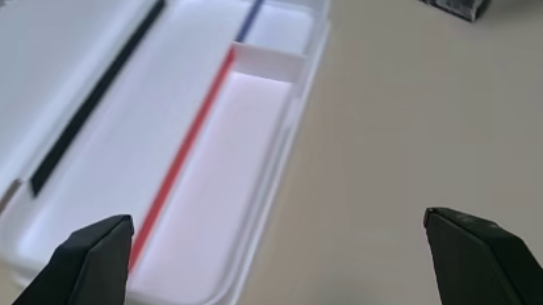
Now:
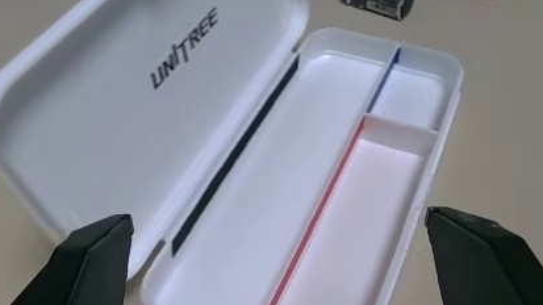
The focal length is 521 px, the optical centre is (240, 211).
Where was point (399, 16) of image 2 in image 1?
[472, 17]
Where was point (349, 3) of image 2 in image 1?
out of view
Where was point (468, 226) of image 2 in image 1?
on the gripper
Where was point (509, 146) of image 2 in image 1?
out of view
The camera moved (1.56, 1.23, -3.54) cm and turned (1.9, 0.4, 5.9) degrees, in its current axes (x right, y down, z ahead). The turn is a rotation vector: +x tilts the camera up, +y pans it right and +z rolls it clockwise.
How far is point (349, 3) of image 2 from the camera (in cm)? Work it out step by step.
Match in image 1: out of view, so can't triangulate
Estimated depth ≈ 33.8 cm
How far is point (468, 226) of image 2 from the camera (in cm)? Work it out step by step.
Match in image 1: it moves with the camera, so can't triangulate
Estimated depth ≈ 10.3 cm
